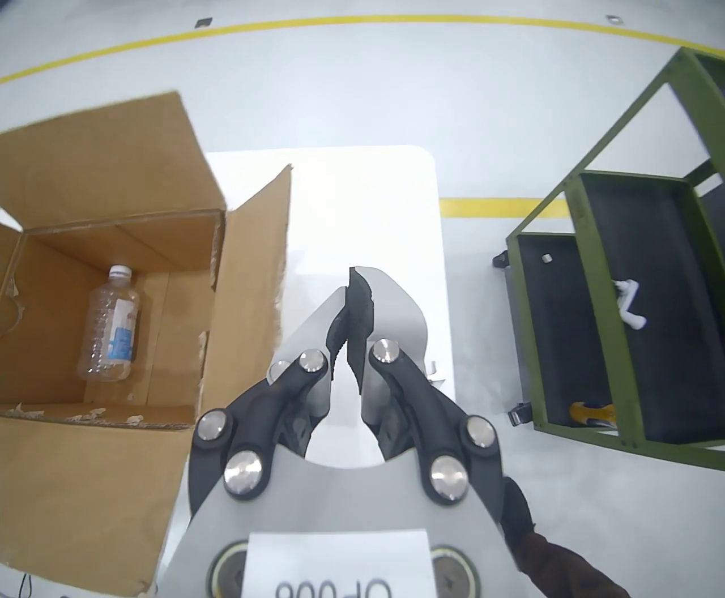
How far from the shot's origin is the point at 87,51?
5.677ft

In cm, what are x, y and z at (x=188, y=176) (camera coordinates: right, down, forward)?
(-17.8, -12.5, 29.3)

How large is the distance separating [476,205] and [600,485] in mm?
1130

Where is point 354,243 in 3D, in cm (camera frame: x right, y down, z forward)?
(0.5, -8.0, 47.2)

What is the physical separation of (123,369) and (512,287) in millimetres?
1201

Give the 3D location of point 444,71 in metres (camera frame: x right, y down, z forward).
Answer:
(0.534, -1.250, 1.470)

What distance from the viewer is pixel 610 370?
0.562 meters

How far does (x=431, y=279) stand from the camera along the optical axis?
446 millimetres

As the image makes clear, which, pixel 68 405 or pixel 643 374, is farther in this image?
pixel 643 374

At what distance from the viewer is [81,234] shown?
0.356 meters

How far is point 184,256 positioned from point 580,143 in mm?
1813

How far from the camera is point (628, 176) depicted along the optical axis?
2.135 ft

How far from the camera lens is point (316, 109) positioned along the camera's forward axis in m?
1.413

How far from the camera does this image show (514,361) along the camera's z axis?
3.219 feet

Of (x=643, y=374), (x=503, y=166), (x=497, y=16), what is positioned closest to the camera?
(x=643, y=374)

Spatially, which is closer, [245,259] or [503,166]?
[245,259]

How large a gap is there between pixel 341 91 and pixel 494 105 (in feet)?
2.701

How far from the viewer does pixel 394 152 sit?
0.522 m

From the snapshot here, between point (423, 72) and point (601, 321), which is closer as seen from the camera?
point (601, 321)

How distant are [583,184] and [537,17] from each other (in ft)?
6.449

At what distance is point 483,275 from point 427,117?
889mm

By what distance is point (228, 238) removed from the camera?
30.3cm

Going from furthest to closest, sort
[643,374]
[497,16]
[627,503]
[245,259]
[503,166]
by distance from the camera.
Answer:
[497,16], [503,166], [627,503], [643,374], [245,259]
